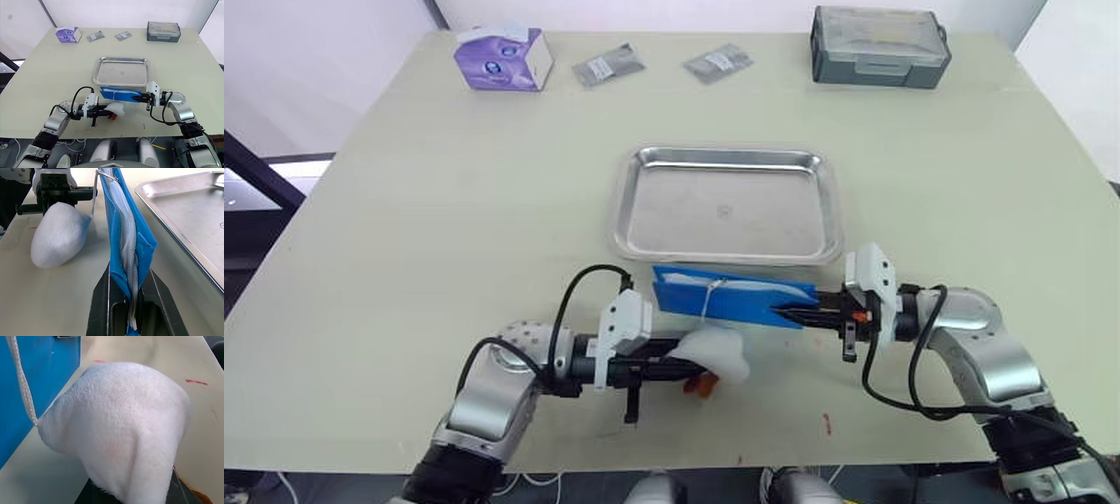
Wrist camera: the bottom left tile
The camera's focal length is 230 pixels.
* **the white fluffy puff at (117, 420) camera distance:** 5.9 centimetres
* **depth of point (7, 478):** 10.7 centimetres
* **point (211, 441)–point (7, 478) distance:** 12.5 centimetres
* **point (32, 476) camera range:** 11.0 centimetres
